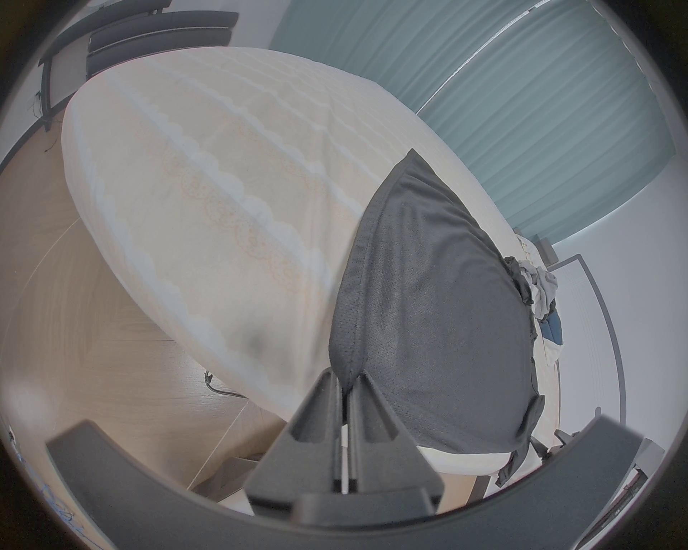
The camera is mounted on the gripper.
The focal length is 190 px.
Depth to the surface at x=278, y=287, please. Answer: The surface at x=278, y=287 sits about 10.3 centimeters away.
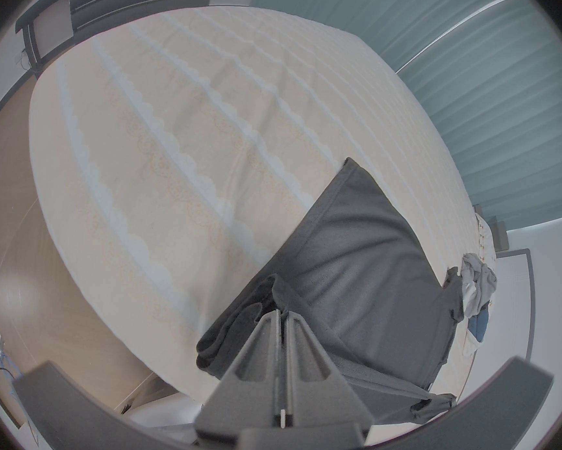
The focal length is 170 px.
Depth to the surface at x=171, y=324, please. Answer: The surface at x=171, y=324 sits about 10.7 centimeters away.
